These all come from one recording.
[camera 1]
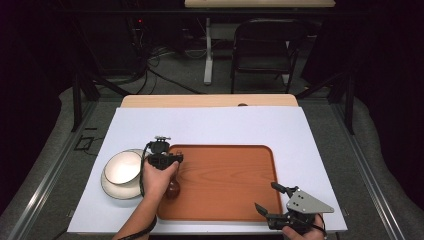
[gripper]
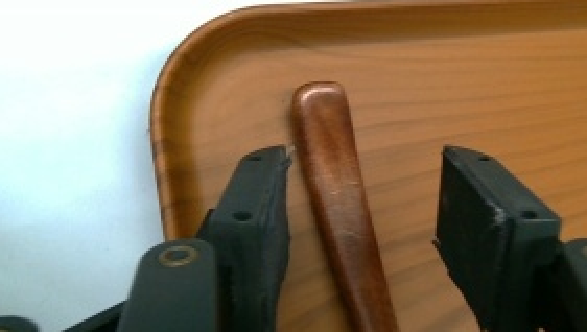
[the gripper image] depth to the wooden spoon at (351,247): 0.11 m
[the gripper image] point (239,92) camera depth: 0.13 m
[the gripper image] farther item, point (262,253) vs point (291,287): point (291,287)
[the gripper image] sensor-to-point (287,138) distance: 0.12 m
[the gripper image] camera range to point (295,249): 0.12 m
